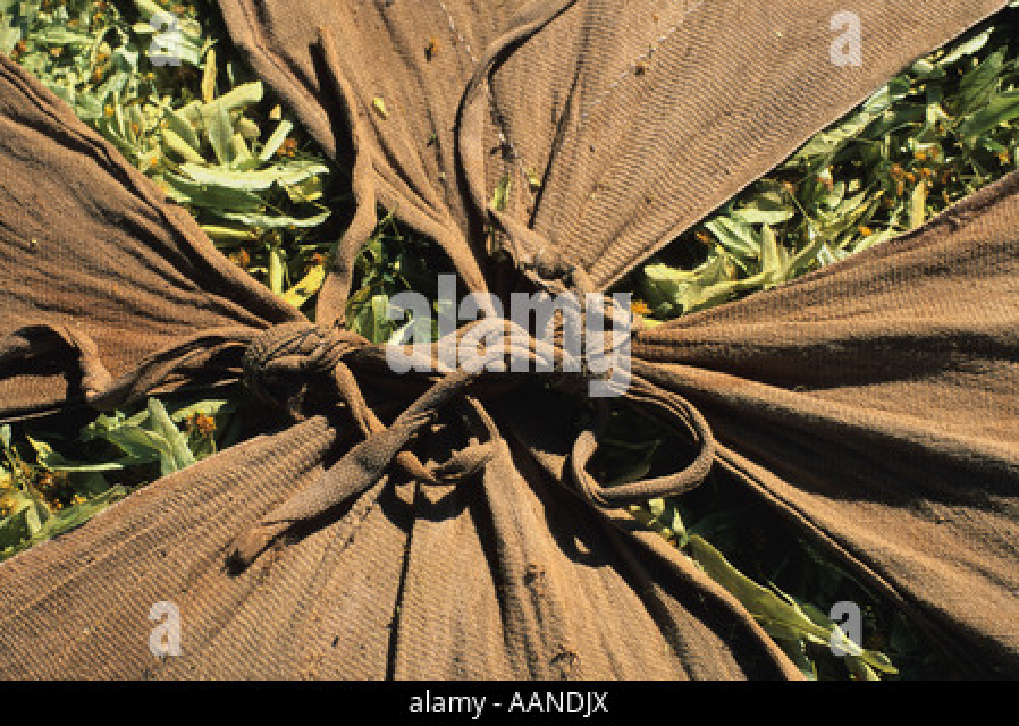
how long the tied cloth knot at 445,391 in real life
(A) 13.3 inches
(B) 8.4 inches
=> (B) 8.4 inches
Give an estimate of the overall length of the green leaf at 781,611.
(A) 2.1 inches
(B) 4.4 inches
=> (B) 4.4 inches
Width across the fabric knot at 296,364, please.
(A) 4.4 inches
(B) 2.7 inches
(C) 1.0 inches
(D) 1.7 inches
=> (D) 1.7 inches
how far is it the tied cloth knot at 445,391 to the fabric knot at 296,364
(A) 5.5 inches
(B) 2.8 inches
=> (B) 2.8 inches
